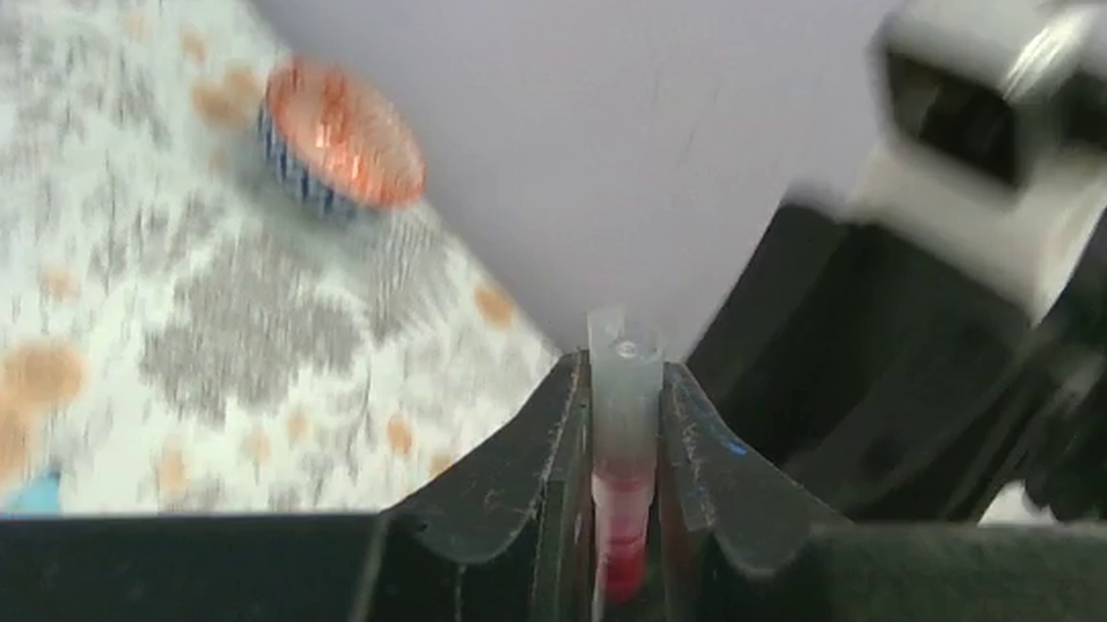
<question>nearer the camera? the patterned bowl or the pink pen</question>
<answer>The pink pen</answer>
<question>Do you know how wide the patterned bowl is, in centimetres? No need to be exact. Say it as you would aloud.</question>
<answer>Eleven centimetres</answer>
